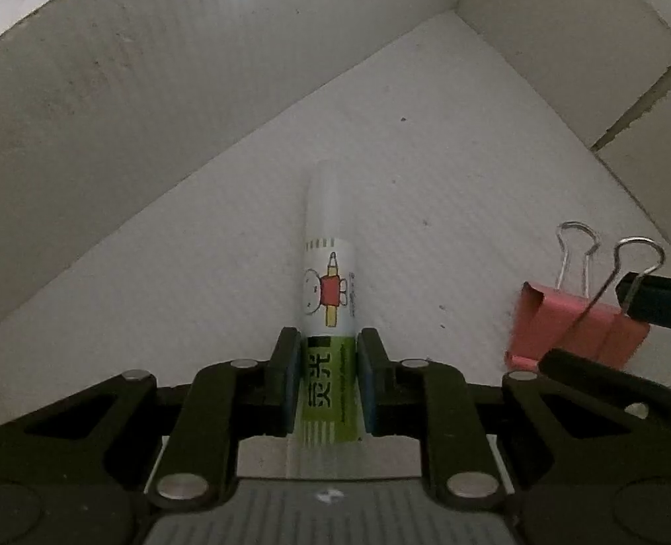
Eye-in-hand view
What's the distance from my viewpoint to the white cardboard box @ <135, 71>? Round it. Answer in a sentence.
The camera is 5 in from the white cardboard box @ <135, 71>.

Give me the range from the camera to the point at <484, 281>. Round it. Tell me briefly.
Somewhere near 7 in.

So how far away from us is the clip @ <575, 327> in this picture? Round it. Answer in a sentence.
I'd say 6 in.

